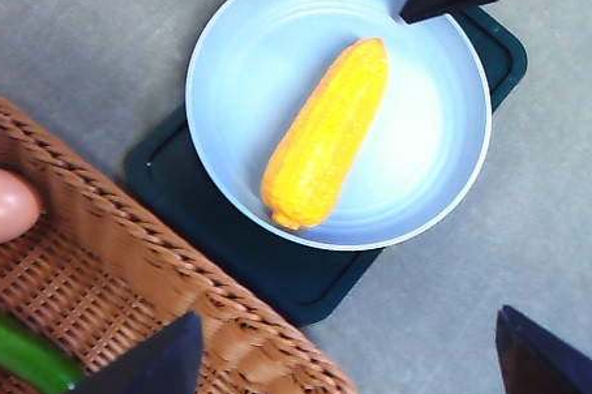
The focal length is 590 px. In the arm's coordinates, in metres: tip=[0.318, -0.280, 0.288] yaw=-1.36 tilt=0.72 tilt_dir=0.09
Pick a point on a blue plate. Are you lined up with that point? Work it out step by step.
Blue plate: pixel (270, 42)
Going straight down, the gripper lands at: (315, 371)
Error right in the image ≈ -0.033 m
Error up in the image ≈ 0.227 m
Image right, in the arm's axes = (cos(yaw), sin(yaw)) = (cos(-1.36), sin(-1.36)) = (0.209, -0.978)
Image up, in the arm's axes = (-sin(yaw), cos(yaw)) = (0.978, 0.209)
Move = error right * image right + error up * image up = -0.033 * (0.209, -0.978) + 0.227 * (0.978, 0.209) = (0.215, 0.080) m
Target = tip + move = (0.318, -0.280) + (0.215, 0.080) = (0.533, -0.200) m
Distance to move = sqrt(0.215^2 + 0.080^2) = 0.229 m
Lined up (within 0.02 m)? 0.229 >= 0.02, so no
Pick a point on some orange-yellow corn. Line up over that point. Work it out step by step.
Orange-yellow corn: pixel (313, 157)
Going straight down, the gripper lands at: (315, 371)
Error right in the image ≈ -0.002 m
Error up in the image ≈ 0.127 m
Image right, in the arm's axes = (cos(yaw), sin(yaw)) = (cos(-1.36), sin(-1.36)) = (0.209, -0.978)
Image up, in the arm's axes = (-sin(yaw), cos(yaw)) = (0.978, 0.209)
Move = error right * image right + error up * image up = -0.002 * (0.209, -0.978) + 0.127 * (0.978, 0.209) = (0.124, 0.028) m
Target = tip + move = (0.318, -0.280) + (0.124, 0.028) = (0.442, -0.252) m
Distance to move = sqrt(0.124^2 + 0.028^2) = 0.127 m
Lined up already (within 0.02 m)? 0.127 >= 0.02, so no
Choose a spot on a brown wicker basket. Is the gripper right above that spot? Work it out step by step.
Brown wicker basket: pixel (99, 274)
Going straight down, the gripper lands at: (315, 371)
Error right in the image ≈ -0.128 m
Error up in the image ≈ 0.059 m
Image right, in the arm's axes = (cos(yaw), sin(yaw)) = (cos(-1.36), sin(-1.36)) = (0.209, -0.978)
Image up, in the arm's axes = (-sin(yaw), cos(yaw)) = (0.978, 0.209)
Move = error right * image right + error up * image up = -0.128 * (0.209, -0.978) + 0.059 * (0.978, 0.209) = (0.031, 0.138) m
Target = tip + move = (0.318, -0.280) + (0.031, 0.138) = (0.349, -0.142) m
Distance to move = sqrt(0.031^2 + 0.138^2) = 0.141 m
Lined up (within 0.02 m)? 0.141 >= 0.02, so no
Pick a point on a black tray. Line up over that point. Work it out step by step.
Black tray: pixel (303, 279)
Going straight down, the gripper lands at: (315, 371)
Error right in the image ≈ -0.007 m
Error up in the image ≈ 0.060 m
Image right, in the arm's axes = (cos(yaw), sin(yaw)) = (cos(-1.36), sin(-1.36)) = (0.209, -0.978)
Image up, in the arm's axes = (-sin(yaw), cos(yaw)) = (0.978, 0.209)
Move = error right * image right + error up * image up = -0.007 * (0.209, -0.978) + 0.060 * (0.978, 0.209) = (0.057, 0.019) m
Target = tip + move = (0.318, -0.280) + (0.057, 0.019) = (0.375, -0.261) m
Distance to move = sqrt(0.057^2 + 0.019^2) = 0.060 m
Lined up already (within 0.02 m)? 0.060 >= 0.02, so no
